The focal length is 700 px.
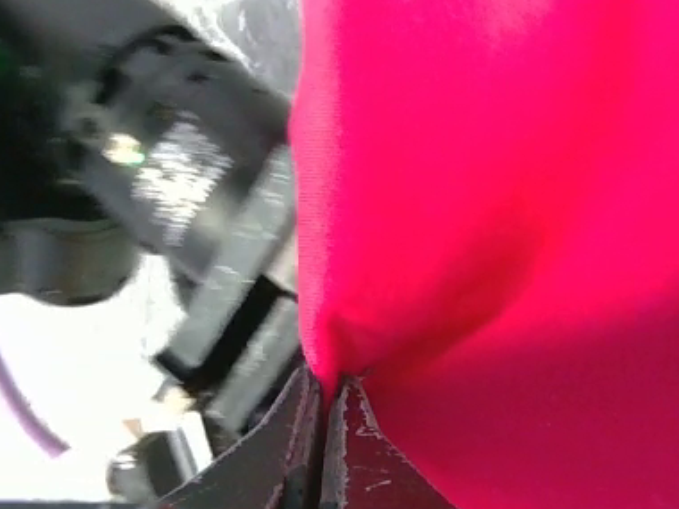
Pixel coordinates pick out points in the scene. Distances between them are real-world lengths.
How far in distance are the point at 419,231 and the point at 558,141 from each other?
4.6 cm

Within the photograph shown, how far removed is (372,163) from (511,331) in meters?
0.059

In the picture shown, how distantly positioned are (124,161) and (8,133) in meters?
0.041

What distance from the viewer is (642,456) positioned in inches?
6.76

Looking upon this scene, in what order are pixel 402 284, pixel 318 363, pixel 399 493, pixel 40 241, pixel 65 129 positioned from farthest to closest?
pixel 40 241, pixel 65 129, pixel 402 284, pixel 318 363, pixel 399 493

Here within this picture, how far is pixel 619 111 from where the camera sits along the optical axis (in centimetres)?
18.0

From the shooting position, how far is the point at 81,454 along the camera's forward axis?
440 mm

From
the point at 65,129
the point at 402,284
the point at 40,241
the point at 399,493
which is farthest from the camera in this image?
the point at 40,241

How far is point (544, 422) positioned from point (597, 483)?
2.0cm

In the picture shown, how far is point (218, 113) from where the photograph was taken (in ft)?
0.605

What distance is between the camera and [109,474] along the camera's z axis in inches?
8.93

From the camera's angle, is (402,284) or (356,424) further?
(402,284)

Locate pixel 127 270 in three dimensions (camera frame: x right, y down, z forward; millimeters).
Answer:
(-78, 6, 262)

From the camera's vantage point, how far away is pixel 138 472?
223 millimetres

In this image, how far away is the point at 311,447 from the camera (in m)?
0.100

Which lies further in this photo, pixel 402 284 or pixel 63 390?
pixel 63 390

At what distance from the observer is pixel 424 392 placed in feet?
0.594

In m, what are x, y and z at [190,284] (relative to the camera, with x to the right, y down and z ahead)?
(-0.041, 0.009, 0.195)

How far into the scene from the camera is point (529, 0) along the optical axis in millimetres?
180

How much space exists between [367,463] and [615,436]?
107mm

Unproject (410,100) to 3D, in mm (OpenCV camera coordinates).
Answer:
(17, -36, 168)

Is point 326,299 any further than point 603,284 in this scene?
No
